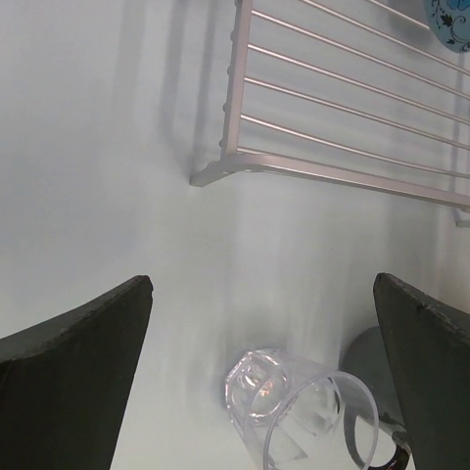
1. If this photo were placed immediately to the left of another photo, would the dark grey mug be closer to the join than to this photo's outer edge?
yes
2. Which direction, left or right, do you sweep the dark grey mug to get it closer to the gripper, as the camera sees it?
left
